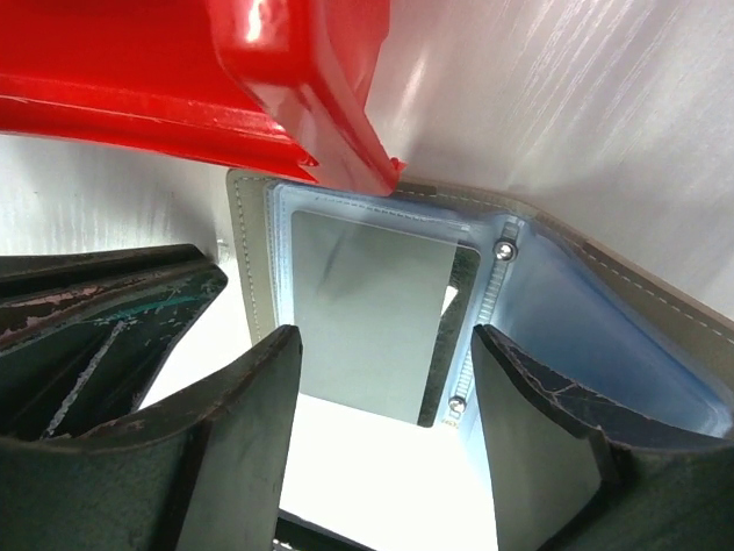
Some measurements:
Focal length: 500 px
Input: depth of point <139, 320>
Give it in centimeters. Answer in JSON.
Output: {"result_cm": 14.8}
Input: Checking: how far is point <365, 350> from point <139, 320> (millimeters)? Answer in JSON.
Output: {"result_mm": 72}
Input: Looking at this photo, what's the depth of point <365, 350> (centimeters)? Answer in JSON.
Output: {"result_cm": 17.6}
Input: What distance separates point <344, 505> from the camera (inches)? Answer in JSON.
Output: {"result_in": 10.6}
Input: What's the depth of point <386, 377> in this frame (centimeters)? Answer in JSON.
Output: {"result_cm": 18.3}
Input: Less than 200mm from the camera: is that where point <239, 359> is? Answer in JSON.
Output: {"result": true}
